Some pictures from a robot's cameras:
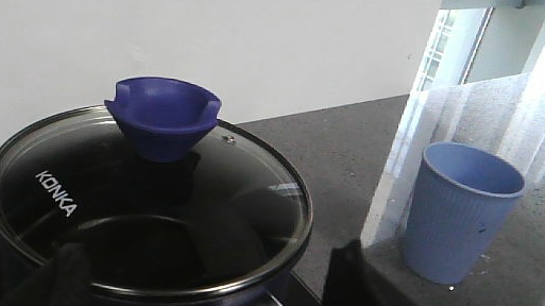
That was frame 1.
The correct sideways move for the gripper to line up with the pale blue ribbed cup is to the right.
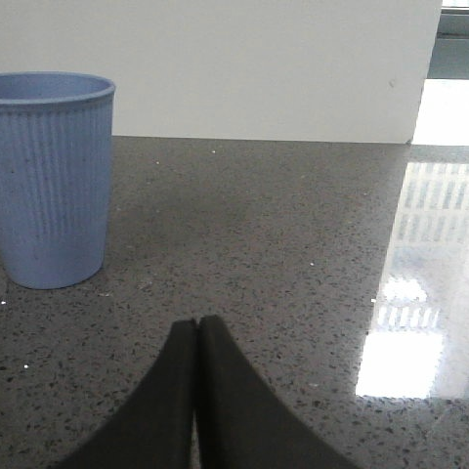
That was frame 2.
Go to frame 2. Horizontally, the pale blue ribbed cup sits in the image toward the left.
